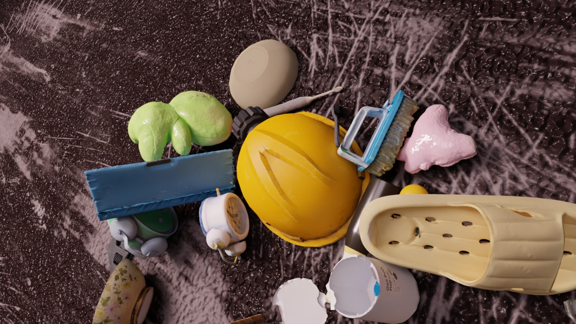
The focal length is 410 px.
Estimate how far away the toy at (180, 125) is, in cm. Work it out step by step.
Edge pixels: (130, 139), (227, 110)
Physical span parallel to the image plane ≈ 19.2 cm
Apparent span = √((227 - 130)² + (139 - 110)²) = 101 px
Depth = focal length · physical span / apparent span = 410 · 19.2 / 101 = 77.9 cm
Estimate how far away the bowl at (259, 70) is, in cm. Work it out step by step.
Edge pixels: (264, 39), (264, 108)
Physical span parallel to the image plane ≈ 13.3 cm
Apparent span = 108 - 39 = 69 px
Depth = focal length · physical span / apparent span = 410 · 13.3 / 69 = 79.0 cm
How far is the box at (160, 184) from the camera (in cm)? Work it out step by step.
Edge pixels: (91, 196), (234, 171)
Physical span parallel to the image plane ≈ 24.7 cm
Apparent span = √((234 - 91)² + (196 - 171)²) = 145 px
Depth = focal length · physical span / apparent span = 410 · 24.7 / 145 = 69.8 cm
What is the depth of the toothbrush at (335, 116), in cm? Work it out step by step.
Edge pixels: (334, 105), (339, 146)
Physical span parallel to the image plane ≈ 6.3 cm
Apparent span = √((339 - 334)² + (146 - 105)²) = 41 px
Depth = focal length · physical span / apparent span = 410 · 6.3 / 41 = 63.0 cm
